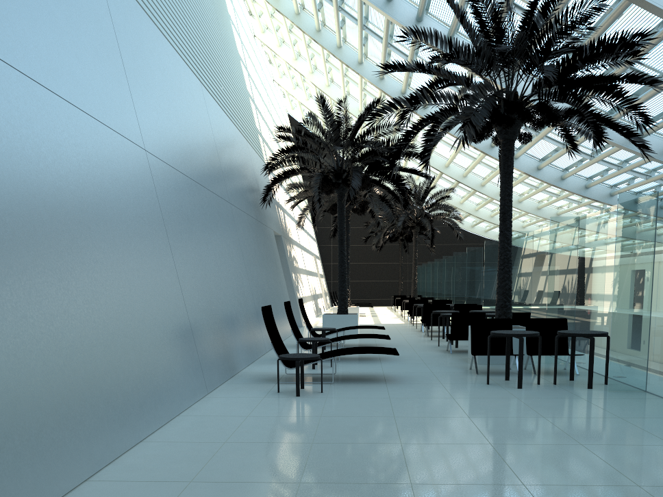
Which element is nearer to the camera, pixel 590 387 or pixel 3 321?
pixel 3 321

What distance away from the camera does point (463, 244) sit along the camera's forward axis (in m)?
41.6

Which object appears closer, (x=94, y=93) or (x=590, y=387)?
(x=94, y=93)

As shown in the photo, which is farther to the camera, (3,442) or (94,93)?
(94,93)

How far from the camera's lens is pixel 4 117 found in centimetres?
477

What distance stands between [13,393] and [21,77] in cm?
279

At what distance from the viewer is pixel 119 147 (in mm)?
7154

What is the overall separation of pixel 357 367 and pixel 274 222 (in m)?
10.4

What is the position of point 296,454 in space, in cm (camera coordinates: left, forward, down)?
(31, 495, 177)

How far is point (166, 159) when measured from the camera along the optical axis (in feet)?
29.5

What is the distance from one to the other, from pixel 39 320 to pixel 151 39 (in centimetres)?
679

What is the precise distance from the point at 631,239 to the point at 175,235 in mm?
6106

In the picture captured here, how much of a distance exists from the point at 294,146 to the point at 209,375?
403 inches

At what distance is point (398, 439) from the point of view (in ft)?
17.8

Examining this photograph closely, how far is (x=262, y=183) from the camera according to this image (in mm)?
19622

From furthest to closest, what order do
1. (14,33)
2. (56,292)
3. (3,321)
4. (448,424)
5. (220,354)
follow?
(220,354) > (448,424) > (14,33) > (56,292) > (3,321)

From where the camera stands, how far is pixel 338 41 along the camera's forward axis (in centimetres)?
2312

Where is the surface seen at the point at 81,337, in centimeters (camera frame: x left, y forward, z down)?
(206, 490, 73)

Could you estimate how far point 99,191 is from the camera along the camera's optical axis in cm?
619

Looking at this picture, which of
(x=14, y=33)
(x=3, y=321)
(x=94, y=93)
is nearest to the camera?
(x=3, y=321)

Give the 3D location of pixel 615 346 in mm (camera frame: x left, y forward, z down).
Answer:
(-3826, 7928, 1301)

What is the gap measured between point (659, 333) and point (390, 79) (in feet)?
57.5

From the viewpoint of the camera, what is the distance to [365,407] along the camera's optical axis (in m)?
6.92
